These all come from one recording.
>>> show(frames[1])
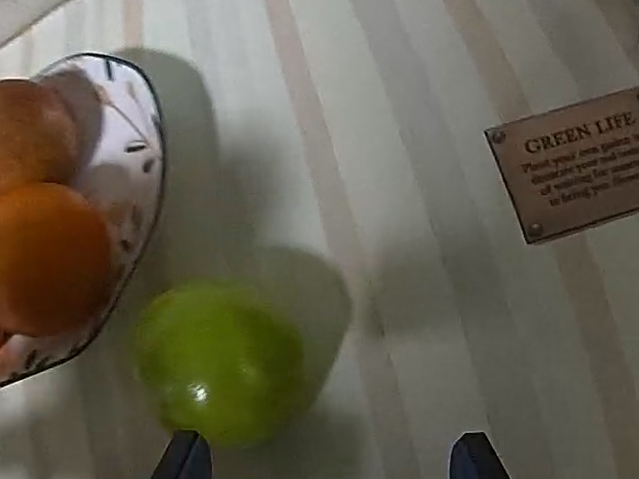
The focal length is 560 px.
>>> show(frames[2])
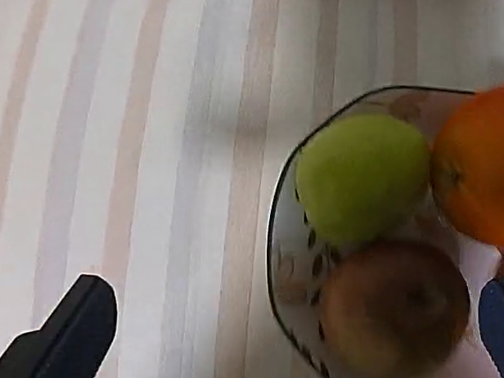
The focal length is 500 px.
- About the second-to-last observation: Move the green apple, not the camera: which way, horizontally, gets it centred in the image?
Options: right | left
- right
